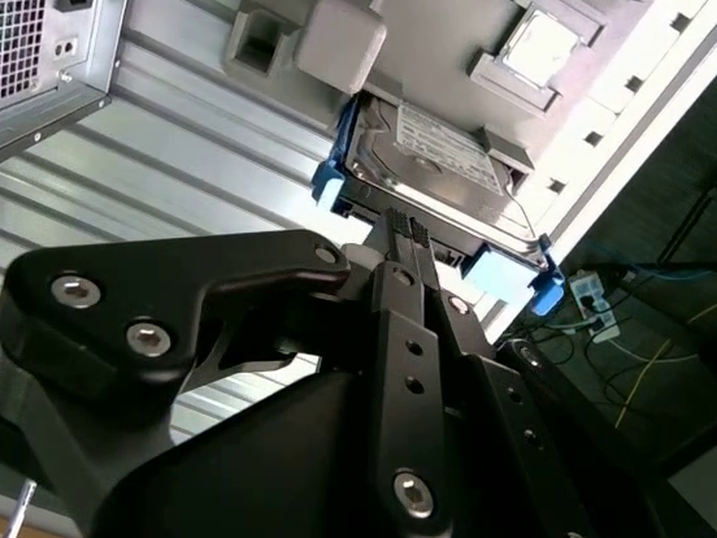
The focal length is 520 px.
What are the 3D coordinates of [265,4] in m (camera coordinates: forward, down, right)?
(0.314, -0.161, -0.056)

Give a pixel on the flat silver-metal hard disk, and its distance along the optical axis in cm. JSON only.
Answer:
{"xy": [440, 161], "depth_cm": 25.6}

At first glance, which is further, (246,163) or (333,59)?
(246,163)

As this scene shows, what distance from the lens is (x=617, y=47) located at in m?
0.307

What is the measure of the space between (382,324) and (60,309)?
0.054 meters

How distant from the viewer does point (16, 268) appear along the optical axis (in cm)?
7.2

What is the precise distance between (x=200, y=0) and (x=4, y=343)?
30.9cm

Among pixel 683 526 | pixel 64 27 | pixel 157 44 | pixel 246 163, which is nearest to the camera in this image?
pixel 683 526

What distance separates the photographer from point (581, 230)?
1.249 ft

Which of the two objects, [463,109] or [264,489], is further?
[463,109]

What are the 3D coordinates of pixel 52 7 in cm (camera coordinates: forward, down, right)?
(27.1, -13.8, -16.1)

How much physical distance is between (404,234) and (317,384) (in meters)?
0.079

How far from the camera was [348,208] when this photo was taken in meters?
0.225

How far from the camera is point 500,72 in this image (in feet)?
1.024

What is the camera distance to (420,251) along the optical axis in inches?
5.97

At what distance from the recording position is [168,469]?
60mm

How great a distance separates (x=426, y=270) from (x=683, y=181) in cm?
130.4

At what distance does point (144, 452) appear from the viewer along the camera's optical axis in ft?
0.225
